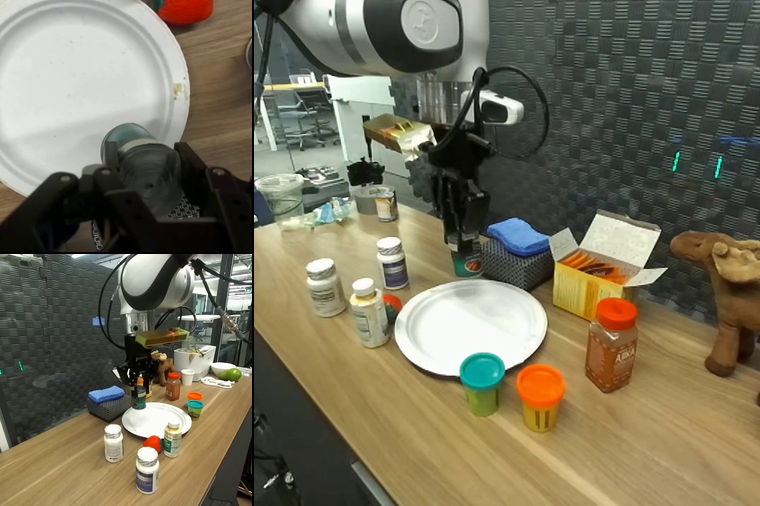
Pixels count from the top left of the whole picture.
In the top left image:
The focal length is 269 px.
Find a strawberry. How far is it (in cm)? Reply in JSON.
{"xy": [186, 4], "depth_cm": 21.3}
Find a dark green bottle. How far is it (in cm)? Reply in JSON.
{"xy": [129, 133], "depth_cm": 18.5}
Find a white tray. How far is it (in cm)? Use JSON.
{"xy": [66, 80], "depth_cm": 26.6}
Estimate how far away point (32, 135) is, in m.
0.280
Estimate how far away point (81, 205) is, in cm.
11.6
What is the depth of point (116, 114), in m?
0.275
